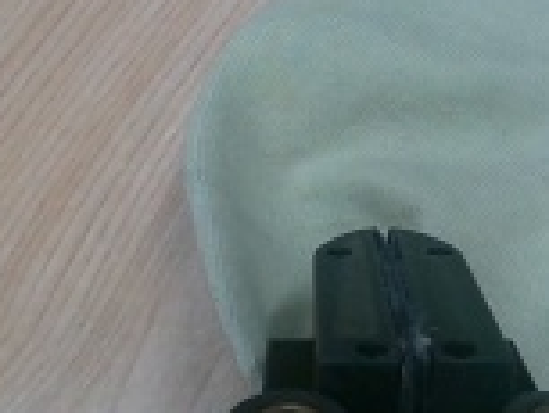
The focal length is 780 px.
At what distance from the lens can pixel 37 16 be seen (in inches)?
6.08

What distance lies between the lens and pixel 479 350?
0.074 meters

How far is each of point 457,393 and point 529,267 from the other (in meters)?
0.031

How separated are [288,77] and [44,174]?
48mm

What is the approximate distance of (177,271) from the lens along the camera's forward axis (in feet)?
0.400

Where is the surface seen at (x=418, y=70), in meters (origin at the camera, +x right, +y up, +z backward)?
(0.021, 0.020, -0.115)

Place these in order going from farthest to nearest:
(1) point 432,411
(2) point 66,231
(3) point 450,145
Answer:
(2) point 66,231 > (3) point 450,145 > (1) point 432,411

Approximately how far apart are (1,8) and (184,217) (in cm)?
6.5

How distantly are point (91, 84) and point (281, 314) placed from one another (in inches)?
2.58

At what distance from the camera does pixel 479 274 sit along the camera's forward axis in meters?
0.098

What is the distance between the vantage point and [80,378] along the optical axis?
0.117 m

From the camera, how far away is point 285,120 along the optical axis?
0.114 metres

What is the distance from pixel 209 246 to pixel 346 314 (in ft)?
0.092

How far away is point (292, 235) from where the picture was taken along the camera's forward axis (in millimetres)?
106

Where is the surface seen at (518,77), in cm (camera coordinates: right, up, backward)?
(3.5, 1.8, -11.2)

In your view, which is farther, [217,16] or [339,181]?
[217,16]

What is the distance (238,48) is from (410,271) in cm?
5.0

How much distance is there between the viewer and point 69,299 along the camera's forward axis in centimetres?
12.4

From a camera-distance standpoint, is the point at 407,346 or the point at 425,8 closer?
the point at 407,346

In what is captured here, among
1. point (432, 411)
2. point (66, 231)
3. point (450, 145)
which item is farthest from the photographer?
point (66, 231)

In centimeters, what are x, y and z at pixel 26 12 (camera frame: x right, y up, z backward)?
(-4.7, 3.7, -15.6)

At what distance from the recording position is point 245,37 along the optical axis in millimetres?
124

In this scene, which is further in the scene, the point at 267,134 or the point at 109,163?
the point at 109,163
